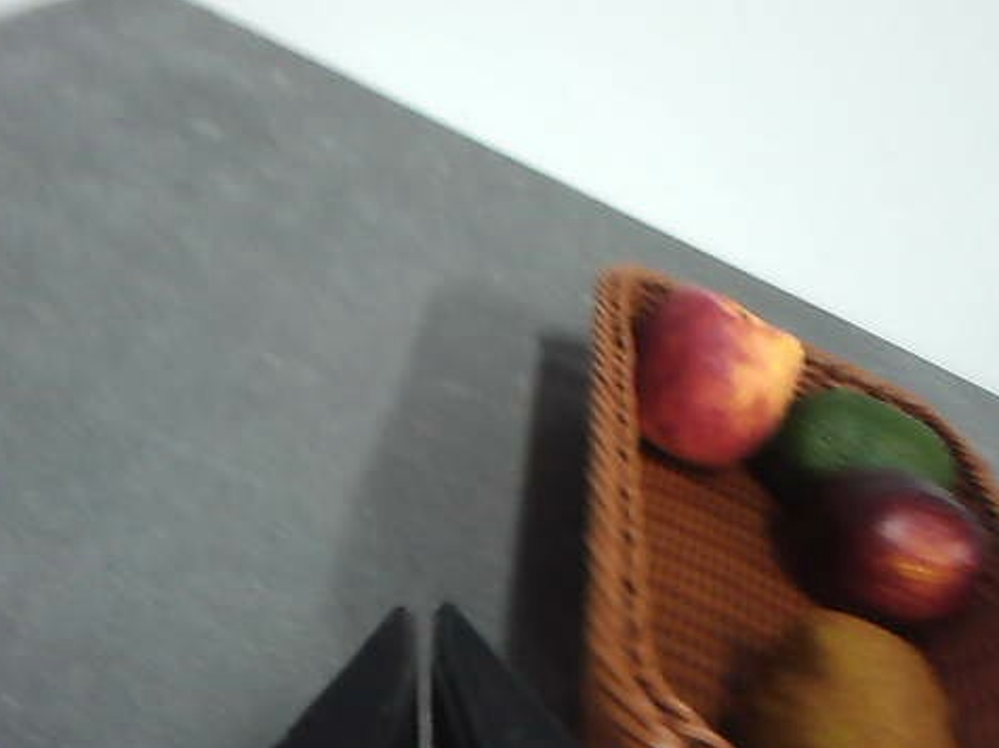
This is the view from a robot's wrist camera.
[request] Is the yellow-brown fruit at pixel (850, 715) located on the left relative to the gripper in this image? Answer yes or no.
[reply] No.
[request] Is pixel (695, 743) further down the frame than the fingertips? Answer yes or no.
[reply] Yes.
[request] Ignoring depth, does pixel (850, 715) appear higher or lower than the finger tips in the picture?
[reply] In the picture, pixel (850, 715) appears lower than the finger tips.
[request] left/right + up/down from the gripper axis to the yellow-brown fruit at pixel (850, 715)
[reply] You'd move 11.5 cm right and 10.1 cm down.
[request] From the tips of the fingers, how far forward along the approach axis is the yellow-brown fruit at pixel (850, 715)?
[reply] About 11.2 cm along the axis.
